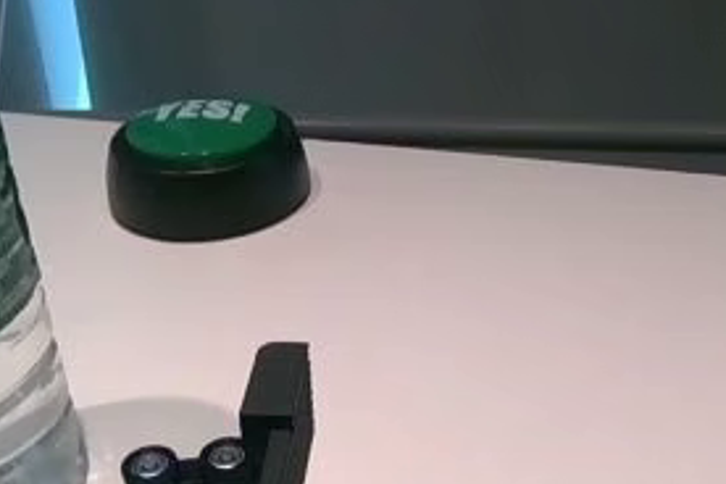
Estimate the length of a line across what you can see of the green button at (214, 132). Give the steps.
Actual size ≈ 6.1 cm
Edge pixels: (127, 132), (272, 132)
Size in the image = 272 - 127 = 145 px
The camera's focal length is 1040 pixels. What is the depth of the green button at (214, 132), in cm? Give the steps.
Distance from the camera = focal length × actual size / size in the image = 1040 × 6.1 / 145 = 43.8 cm
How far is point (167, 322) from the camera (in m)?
0.376
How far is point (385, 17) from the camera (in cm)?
101.1
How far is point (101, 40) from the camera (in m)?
1.052
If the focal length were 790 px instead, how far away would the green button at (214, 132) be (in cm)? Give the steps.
Distance from the camera = focal length × actual size / size in the image = 790 × 6.1 / 145 = 33.2 cm
